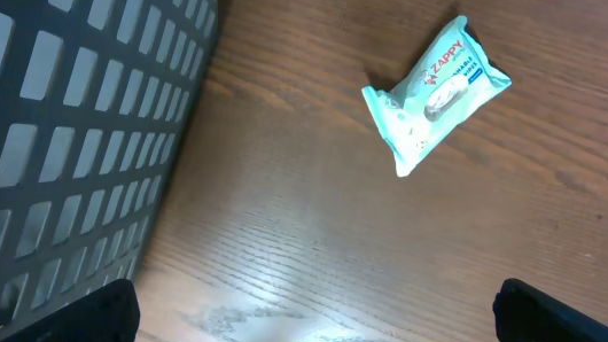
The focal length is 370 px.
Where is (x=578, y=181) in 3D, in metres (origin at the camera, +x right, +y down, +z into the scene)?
(0.245, 0.010, 0.323)

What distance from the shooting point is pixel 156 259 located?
0.37 meters

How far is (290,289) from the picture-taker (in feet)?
1.16

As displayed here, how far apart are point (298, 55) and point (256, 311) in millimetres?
245

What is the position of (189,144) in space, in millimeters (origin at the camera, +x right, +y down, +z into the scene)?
(-109, -26, 358)

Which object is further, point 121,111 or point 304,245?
point 304,245

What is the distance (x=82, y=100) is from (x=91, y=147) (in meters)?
0.03

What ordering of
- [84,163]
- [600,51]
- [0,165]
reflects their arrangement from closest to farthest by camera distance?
[0,165]
[84,163]
[600,51]

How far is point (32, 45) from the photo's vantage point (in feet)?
0.45

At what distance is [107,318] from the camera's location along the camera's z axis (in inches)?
3.43

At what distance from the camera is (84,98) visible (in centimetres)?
17.9

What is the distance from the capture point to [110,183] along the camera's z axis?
0.782ft

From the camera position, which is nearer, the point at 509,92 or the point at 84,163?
the point at 84,163

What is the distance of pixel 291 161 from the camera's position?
1.143 ft

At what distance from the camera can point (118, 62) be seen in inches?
7.77

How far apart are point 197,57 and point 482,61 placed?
23.1 centimetres

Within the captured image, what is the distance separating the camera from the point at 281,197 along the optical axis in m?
0.35

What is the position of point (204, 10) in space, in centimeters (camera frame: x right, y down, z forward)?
(-7.5, -12.1, 28.2)

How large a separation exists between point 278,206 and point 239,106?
0.330 ft

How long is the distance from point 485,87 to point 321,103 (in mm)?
140

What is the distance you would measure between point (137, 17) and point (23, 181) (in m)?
0.10

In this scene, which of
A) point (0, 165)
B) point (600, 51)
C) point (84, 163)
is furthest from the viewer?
point (600, 51)

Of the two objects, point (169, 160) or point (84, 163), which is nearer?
point (84, 163)
